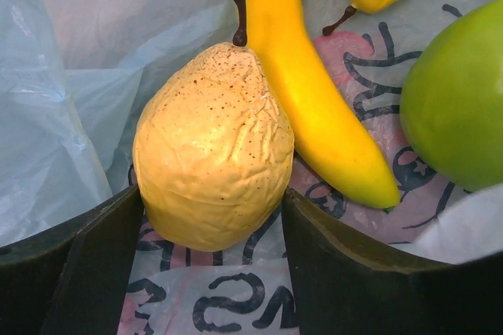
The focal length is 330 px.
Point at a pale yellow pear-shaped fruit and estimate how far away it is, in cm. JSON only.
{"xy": [213, 148], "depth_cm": 10.7}
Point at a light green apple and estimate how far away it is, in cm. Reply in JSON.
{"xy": [477, 88], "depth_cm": 11.7}
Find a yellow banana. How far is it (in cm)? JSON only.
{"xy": [312, 103], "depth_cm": 15.0}
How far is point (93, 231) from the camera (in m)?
0.095
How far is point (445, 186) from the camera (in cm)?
17.1
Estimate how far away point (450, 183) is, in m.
0.171
